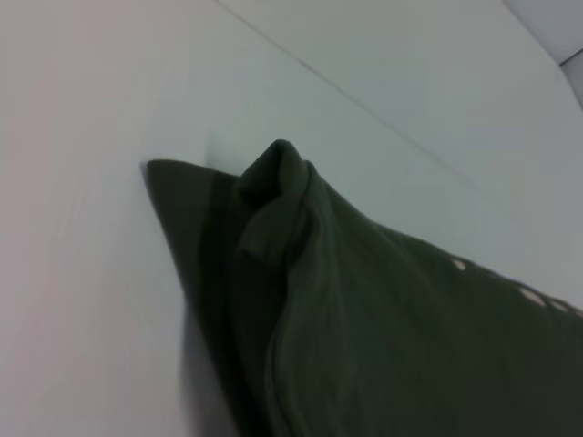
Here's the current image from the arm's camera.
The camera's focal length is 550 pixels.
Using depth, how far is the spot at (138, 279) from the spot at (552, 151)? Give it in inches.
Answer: ~26.3 in
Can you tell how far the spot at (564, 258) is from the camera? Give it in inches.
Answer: ~21.0 in
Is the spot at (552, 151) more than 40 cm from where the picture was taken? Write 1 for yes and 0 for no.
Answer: 1
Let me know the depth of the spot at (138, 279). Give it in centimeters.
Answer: ~18.6 cm
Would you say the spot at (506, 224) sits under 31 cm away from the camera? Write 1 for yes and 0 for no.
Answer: 0
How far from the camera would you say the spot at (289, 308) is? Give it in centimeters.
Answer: ~21.1 cm
